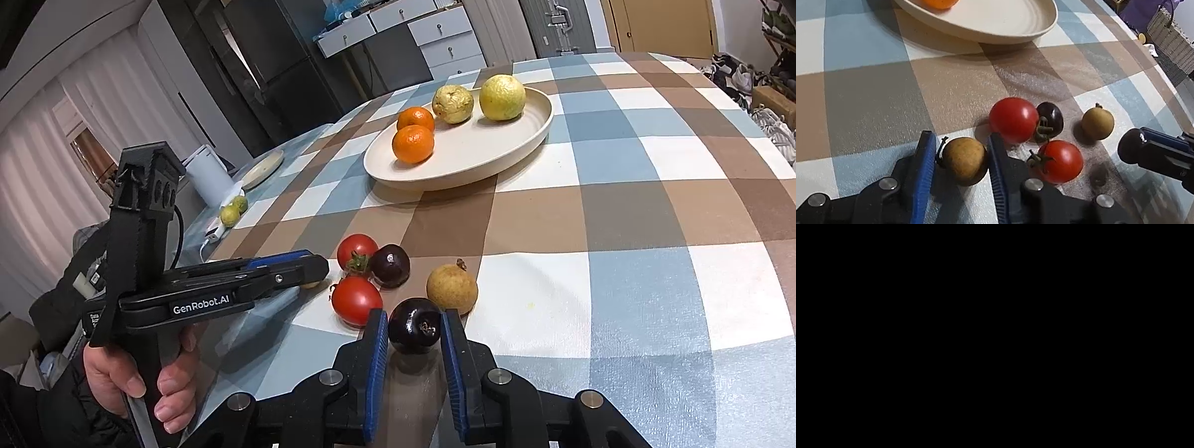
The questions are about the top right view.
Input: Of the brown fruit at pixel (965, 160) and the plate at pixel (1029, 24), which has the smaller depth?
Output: The brown fruit.
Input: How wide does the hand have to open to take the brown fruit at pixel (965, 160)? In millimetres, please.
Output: 23 mm.
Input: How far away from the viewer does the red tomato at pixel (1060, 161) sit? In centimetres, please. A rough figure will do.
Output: 13 cm.
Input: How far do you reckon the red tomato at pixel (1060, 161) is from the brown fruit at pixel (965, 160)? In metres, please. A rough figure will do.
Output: 0.06 m.
